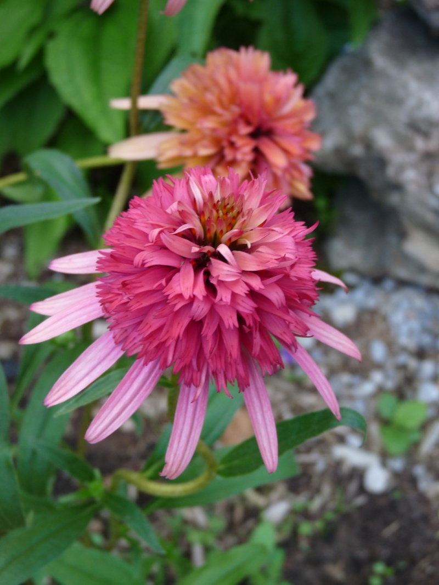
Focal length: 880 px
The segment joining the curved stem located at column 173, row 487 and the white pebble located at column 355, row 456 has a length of 24.7 centimetres.
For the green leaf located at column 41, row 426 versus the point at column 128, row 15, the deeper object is the point at column 128, row 15.
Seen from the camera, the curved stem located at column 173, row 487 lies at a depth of 27.7 centimetres.
